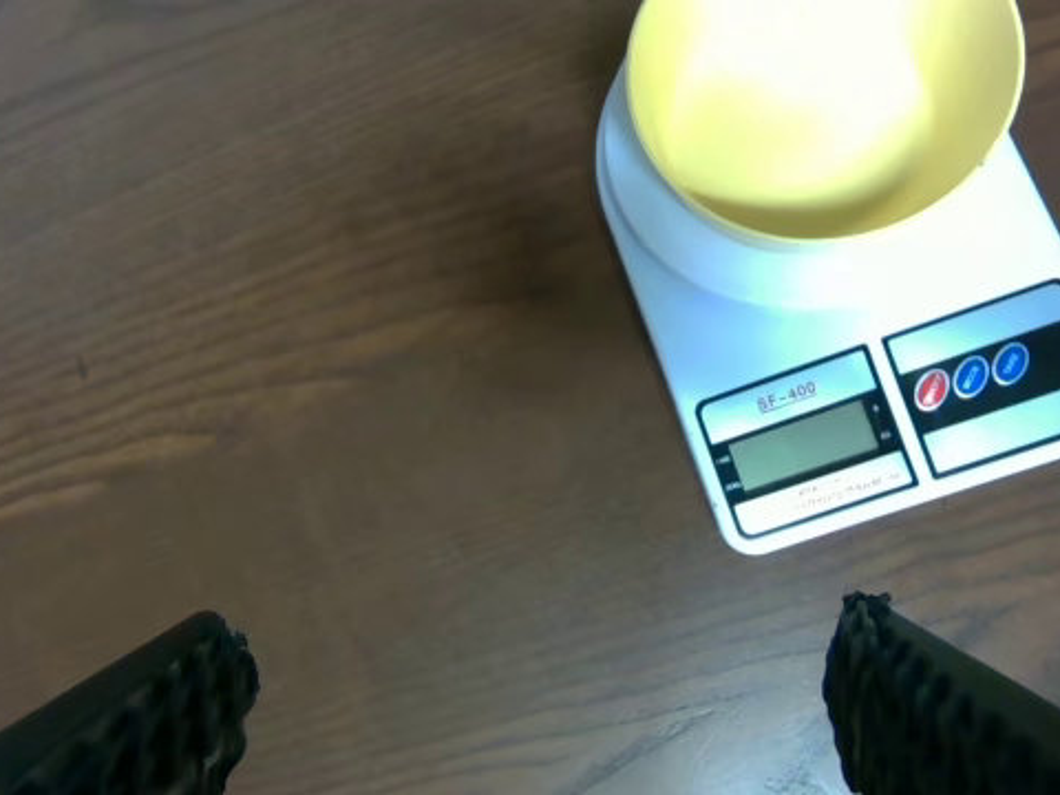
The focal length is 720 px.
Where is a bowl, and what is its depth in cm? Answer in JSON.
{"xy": [822, 100], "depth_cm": 26.4}
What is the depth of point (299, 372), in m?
0.327
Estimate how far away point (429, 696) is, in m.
0.297
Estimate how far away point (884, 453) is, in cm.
26.5
